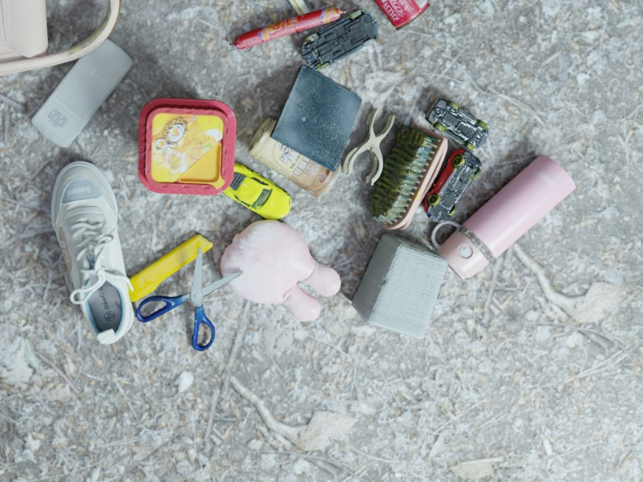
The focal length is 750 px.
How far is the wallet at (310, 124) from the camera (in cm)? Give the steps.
Endpoints: (334, 81), (302, 154)
Actual size: about 10.4 cm
Size in the image = sqrt((334 - 302)^2 + (154 - 81)^2) = 80 px
Distance from the camera = focal length * actual size / size in the image = 750 * 10.4 / 80 = 97.5 cm
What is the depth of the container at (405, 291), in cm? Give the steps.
Endpoints: (418, 244), (384, 328)
Actual size: about 12.5 cm
Size in the image = sqrt((418 - 384)^2 + (328 - 244)^2) = 91 px
Distance from the camera = focal length * actual size / size in the image = 750 * 12.5 / 91 = 103.0 cm
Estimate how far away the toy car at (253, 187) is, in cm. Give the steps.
Endpoints: (233, 177), (289, 211)
Actual size: about 8.9 cm
Size in the image = sqrt((289 - 233)^2 + (211 - 177)^2) = 66 px
Distance from the camera = focal length * actual size / size in the image = 750 * 8.9 / 66 = 101.1 cm
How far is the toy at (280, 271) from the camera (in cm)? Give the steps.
Endpoints: (233, 238), (321, 308)
Actual size: about 15.4 cm
Size in the image = sqrt((321 - 233)^2 + (308 - 238)^2) = 112 px
Distance from the camera = focal length * actual size / size in the image = 750 * 15.4 / 112 = 103.1 cm
